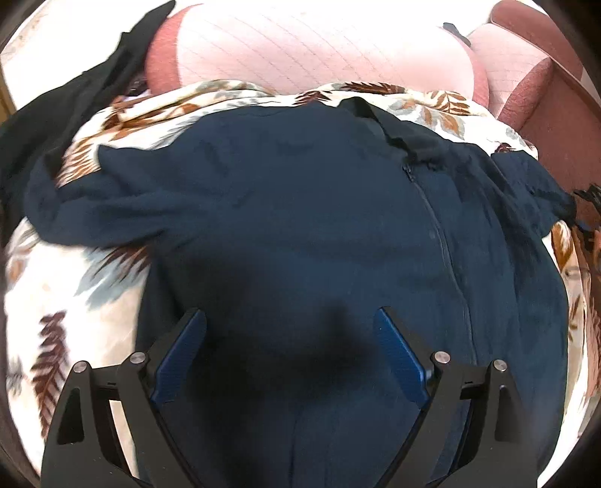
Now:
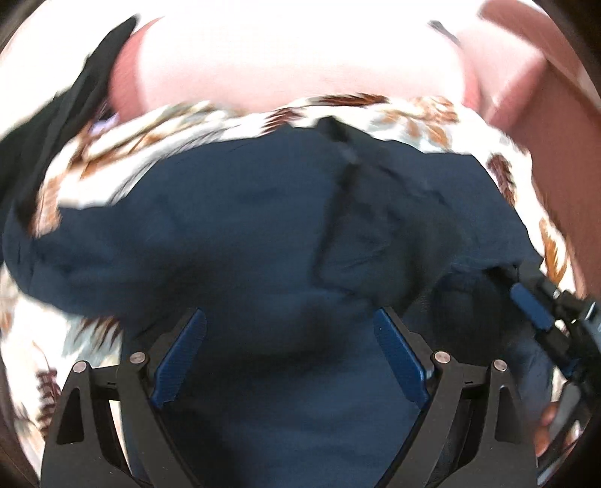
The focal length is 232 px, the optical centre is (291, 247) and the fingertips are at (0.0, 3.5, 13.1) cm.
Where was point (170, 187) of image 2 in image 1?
[212, 139]
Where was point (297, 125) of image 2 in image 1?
[325, 104]
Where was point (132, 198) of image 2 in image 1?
[172, 148]
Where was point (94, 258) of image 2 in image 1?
[129, 195]
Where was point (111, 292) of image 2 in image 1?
[143, 226]
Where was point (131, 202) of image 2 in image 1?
[172, 150]
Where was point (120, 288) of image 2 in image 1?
[153, 222]
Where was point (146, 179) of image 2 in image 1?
[188, 133]
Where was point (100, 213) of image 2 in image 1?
[140, 155]
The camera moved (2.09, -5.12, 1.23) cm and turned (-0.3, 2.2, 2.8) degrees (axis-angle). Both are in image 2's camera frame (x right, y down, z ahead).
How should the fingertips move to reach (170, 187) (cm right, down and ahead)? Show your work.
In image 1: (212, 139)
Lens distortion: too large to triangulate
Estimated depth ~ 19.1 cm
Right of the camera ~ -11.3 cm
Down from the camera ~ -5.5 cm
From the fingertips = (right, down, depth) - fingertips = (-11.3, -5.5, 19.1) - (0.0, 3.5, 13.1) = (-11.3, -9.0, 6.0) cm
Would closing now pinch that exact spot? no
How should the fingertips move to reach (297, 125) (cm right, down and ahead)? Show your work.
In image 1: (325, 104)
Lens distortion: too large to triangulate
Estimated depth ~ 28.6 cm
Right of the camera ~ 0.9 cm
Down from the camera ~ -16.6 cm
From the fingertips = (right, down, depth) - fingertips = (0.9, -16.6, 28.6) - (0.0, 3.5, 13.1) = (0.9, -20.1, 15.5) cm
Would closing now pinch that exact spot? no
